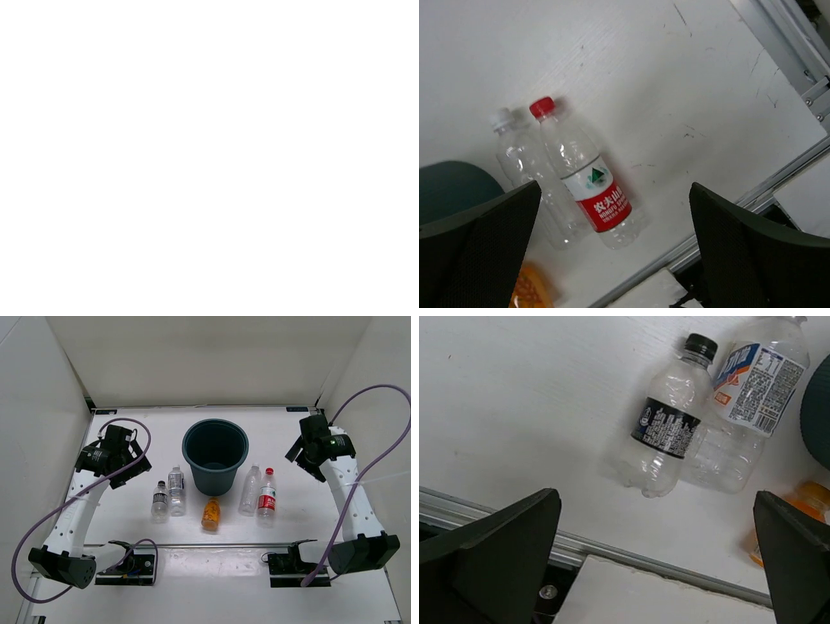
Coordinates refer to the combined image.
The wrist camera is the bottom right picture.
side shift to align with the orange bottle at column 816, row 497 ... right: 178mm
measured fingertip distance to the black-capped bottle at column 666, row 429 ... 166mm
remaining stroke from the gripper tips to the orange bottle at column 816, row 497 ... 143mm
